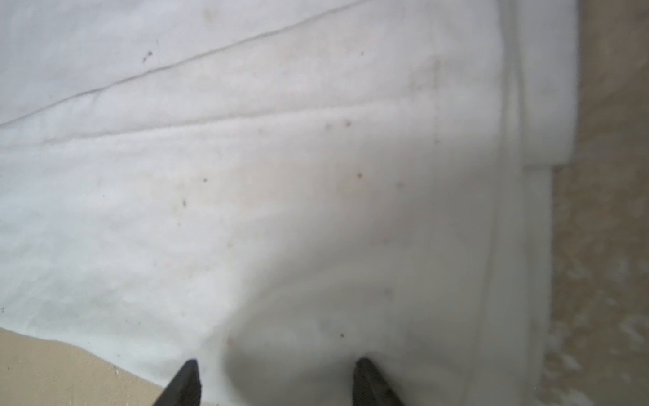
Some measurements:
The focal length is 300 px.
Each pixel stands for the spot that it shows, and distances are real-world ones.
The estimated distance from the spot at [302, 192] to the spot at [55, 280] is 15 centimeters.
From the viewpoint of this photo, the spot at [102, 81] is 13 centimeters away.
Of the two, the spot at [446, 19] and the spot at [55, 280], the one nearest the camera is the spot at [446, 19].
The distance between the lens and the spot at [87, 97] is 14 centimeters.
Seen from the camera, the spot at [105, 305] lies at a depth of 13 centimeters.
